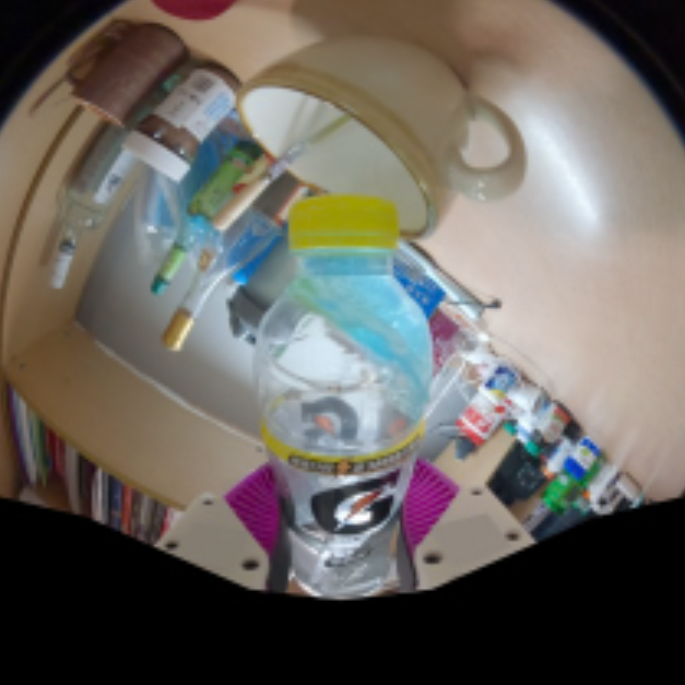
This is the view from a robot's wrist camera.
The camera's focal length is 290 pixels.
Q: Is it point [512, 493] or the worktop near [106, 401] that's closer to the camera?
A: worktop near [106, 401]
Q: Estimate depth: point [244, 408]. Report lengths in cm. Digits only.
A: 70.3
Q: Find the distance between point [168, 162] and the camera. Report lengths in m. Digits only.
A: 0.183
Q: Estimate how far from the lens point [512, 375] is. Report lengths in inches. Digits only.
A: 19.5
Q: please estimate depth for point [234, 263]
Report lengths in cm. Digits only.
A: 32.6
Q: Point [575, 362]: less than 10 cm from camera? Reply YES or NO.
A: NO
